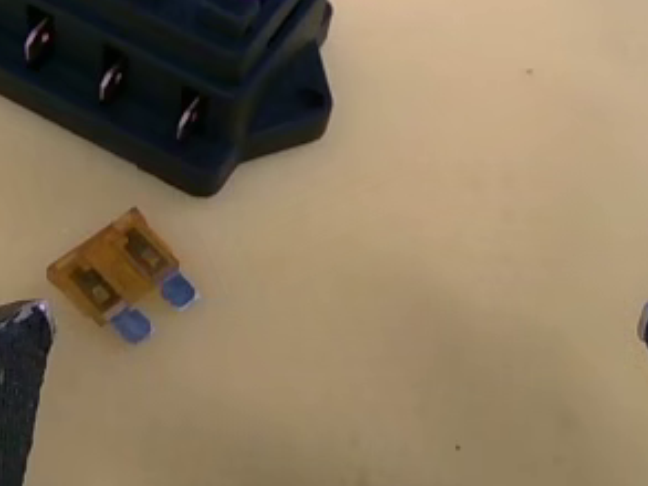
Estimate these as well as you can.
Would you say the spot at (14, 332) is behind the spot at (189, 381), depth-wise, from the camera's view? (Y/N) N.
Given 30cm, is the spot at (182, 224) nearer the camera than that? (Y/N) Y.
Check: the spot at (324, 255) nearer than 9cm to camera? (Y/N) N.
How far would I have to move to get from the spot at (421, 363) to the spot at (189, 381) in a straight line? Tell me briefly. Measured point to point, the spot at (421, 363) and the spot at (189, 381) are 4.0cm apart.
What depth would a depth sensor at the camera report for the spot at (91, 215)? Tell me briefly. The spot at (91, 215) sits 15.7cm from the camera.
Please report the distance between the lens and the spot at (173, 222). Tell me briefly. Looking through the camera, the spot at (173, 222) is about 16.1cm away.
